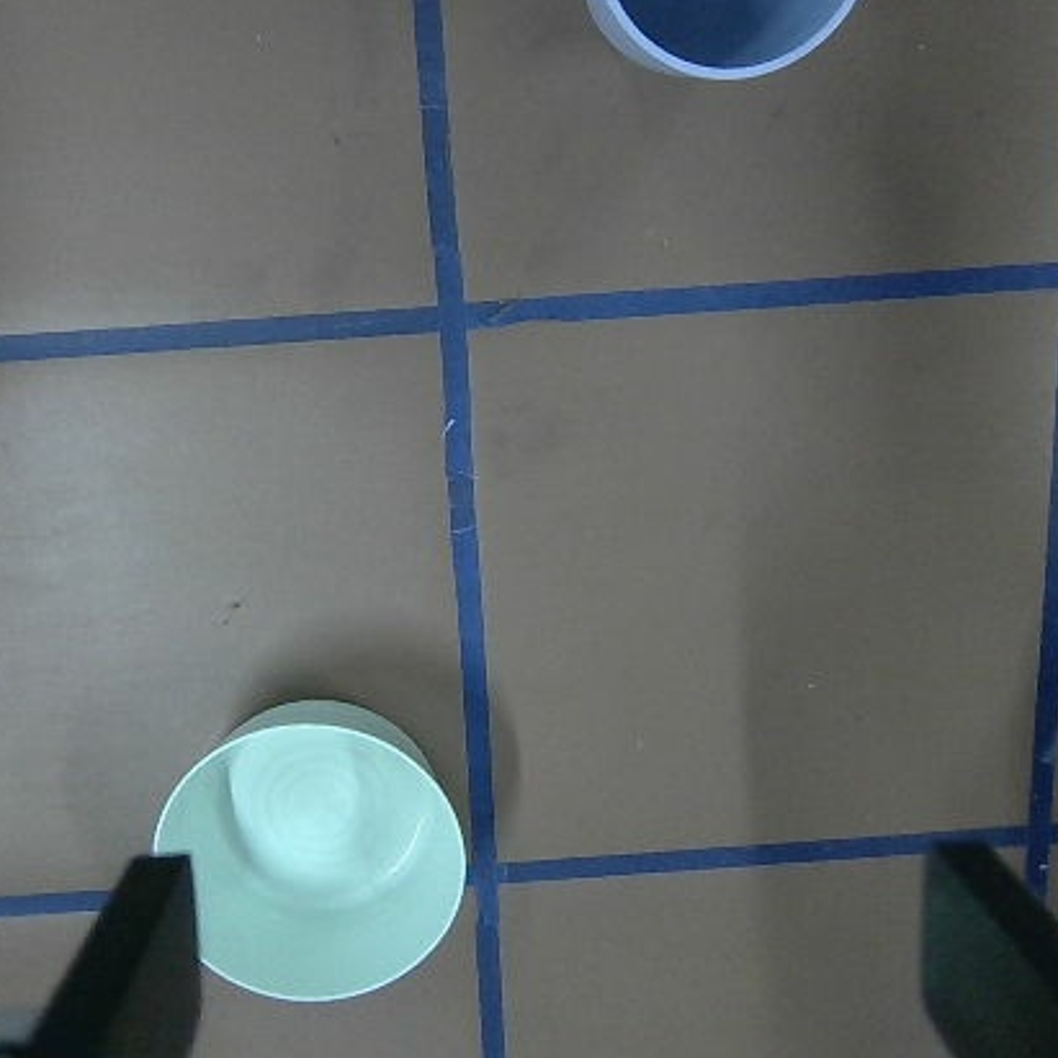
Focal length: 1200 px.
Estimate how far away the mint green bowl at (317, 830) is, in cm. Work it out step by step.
Actual size ≈ 12.0 cm
Edges: (255, 716), (373, 990)
Size in the image = √((373 − 255)² + (990 − 716)²) = 298 px
Depth = focal length × actual size / size in the image = 1200 × 12.0 / 298 = 48.3 cm
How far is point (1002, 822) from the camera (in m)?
0.506
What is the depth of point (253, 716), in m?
0.481
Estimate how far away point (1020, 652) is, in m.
0.486
